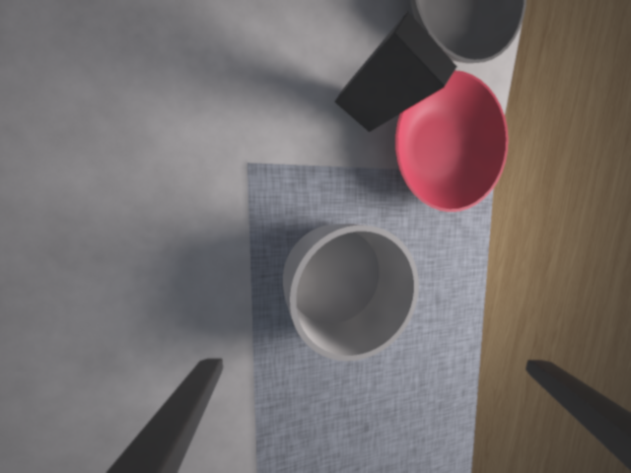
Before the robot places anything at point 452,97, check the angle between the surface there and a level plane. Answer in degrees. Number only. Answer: 39
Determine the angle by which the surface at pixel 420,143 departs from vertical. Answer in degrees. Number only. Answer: 90
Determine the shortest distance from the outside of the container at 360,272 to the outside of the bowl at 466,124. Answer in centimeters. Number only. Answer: 5
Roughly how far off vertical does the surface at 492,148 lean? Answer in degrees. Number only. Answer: 41
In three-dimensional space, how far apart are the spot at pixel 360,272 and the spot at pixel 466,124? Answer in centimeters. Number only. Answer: 21
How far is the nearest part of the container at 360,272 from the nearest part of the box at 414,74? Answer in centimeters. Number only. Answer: 10
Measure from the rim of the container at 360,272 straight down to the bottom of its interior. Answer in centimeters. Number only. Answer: 6
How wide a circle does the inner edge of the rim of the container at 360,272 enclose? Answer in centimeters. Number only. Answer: 11
